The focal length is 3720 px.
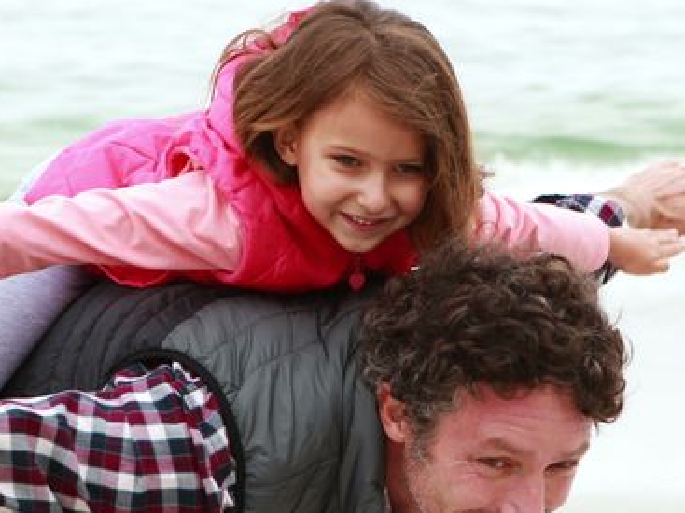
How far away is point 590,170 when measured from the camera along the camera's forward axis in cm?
1595

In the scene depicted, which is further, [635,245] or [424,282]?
[635,245]

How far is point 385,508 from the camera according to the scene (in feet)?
16.7

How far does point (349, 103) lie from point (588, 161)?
10826 millimetres

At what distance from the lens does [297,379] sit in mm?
5028

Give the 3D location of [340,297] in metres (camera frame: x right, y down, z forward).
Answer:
(0.00, 0.06, 5.42)

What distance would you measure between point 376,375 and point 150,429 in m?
0.39

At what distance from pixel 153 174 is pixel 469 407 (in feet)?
3.26

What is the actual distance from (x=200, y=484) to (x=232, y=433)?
10 centimetres

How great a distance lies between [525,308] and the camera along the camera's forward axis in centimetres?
484

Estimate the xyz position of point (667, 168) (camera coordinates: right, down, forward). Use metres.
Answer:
(0.59, -0.16, 6.76)

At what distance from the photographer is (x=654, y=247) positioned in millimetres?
6089

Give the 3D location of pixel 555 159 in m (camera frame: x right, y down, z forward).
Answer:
(0.92, -0.42, 16.17)

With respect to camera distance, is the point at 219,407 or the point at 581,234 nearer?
the point at 219,407

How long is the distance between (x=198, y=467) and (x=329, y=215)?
71 cm

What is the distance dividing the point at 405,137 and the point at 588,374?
0.64 meters

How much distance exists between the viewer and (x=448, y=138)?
5.34m

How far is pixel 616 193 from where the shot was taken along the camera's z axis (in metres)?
6.61

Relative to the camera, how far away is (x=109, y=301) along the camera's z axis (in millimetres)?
5396

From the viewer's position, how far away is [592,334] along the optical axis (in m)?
4.87
